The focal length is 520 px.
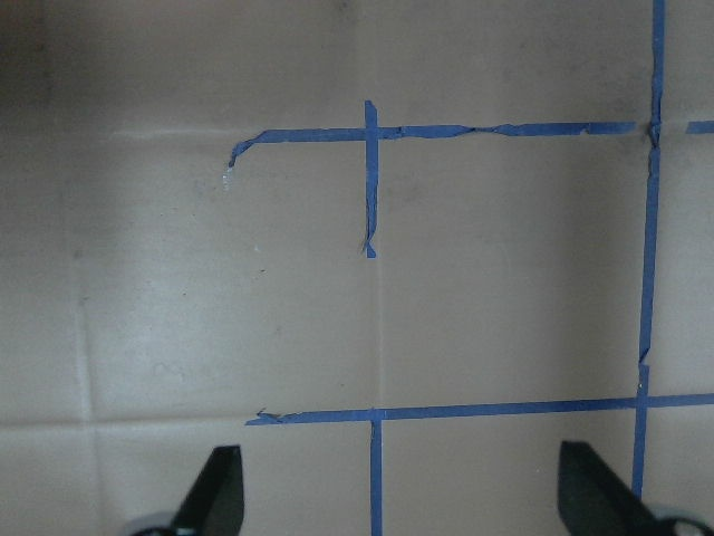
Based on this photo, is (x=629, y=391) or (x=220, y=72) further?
(x=629, y=391)

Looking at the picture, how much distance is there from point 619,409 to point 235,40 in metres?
0.46

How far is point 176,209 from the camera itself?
427 mm

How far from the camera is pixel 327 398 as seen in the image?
454mm

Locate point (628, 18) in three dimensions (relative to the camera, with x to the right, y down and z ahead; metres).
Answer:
(0.220, -0.204, 0.421)

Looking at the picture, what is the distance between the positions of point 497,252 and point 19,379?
0.42 meters

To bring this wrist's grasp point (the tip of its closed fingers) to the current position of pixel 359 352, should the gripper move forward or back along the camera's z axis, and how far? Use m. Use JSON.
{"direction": "forward", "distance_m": 0.290}

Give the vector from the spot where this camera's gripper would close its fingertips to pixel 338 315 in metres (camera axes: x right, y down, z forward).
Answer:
(-0.030, -0.017, 0.284)

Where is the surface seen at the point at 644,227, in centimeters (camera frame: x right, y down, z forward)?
(24.5, -3.5, 44.5)

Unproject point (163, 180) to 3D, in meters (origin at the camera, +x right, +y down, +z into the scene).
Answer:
(-0.160, -0.072, 0.423)

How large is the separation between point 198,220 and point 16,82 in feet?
0.58

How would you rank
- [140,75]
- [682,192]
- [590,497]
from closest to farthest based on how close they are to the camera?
[590,497] < [140,75] < [682,192]

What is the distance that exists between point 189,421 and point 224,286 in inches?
4.89

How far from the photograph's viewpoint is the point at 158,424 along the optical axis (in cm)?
45.1

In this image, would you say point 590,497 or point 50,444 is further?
point 50,444

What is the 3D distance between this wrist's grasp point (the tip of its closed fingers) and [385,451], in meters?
0.32

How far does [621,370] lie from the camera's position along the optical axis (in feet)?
1.52

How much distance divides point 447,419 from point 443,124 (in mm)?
255

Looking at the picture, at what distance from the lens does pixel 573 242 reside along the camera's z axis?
44.5 cm

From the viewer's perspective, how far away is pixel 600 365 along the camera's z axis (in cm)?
46.1

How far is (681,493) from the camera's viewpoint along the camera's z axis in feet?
1.58

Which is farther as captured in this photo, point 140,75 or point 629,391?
point 629,391

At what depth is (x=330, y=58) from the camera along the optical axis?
41.5 centimetres

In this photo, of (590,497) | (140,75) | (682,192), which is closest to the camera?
(590,497)

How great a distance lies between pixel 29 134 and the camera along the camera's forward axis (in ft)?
1.36

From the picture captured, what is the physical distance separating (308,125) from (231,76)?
0.07 meters

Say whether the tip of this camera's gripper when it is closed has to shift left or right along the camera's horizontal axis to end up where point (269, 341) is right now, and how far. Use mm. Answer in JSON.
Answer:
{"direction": "left", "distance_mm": 89}
